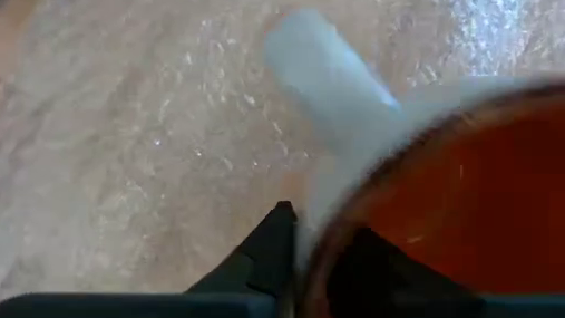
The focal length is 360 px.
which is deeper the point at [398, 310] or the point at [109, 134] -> The point at [109, 134].
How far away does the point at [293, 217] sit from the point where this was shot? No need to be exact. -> 9cm.
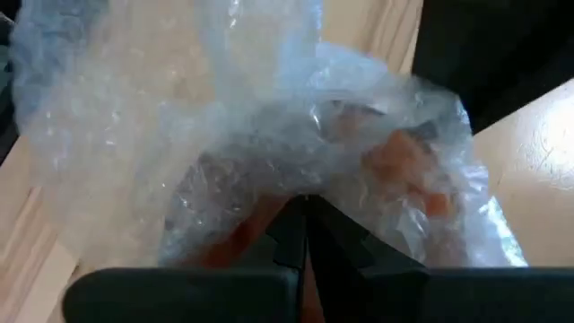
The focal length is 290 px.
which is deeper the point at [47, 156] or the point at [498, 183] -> The point at [498, 183].
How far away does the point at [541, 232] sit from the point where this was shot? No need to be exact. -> 18cm.
